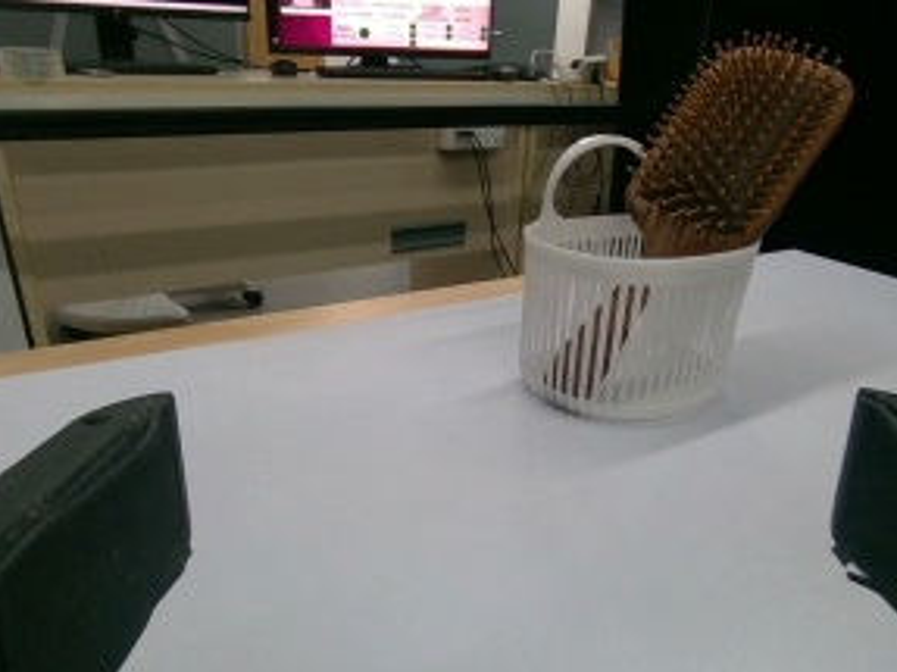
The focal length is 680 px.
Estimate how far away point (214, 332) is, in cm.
55.2
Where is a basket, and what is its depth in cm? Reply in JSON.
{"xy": [629, 317], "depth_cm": 34.3}
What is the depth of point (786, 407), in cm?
39.5
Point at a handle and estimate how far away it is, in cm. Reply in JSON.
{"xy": [592, 142], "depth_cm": 38.9}
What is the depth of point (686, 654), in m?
0.23
